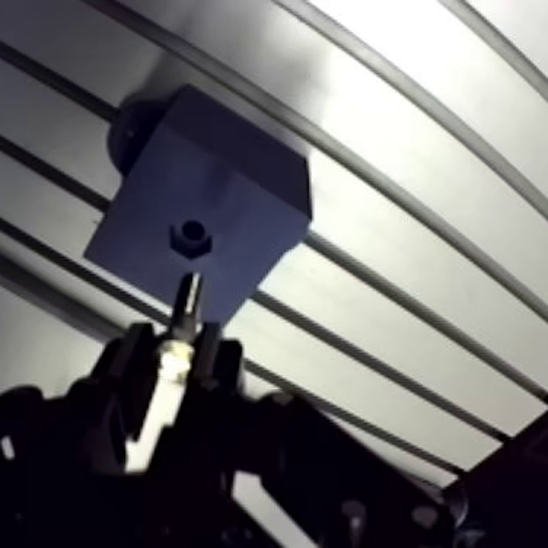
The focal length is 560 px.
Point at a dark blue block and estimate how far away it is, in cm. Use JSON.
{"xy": [209, 216], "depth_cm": 22.8}
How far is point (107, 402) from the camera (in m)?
0.125
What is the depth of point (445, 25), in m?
0.243
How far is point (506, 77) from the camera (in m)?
0.256
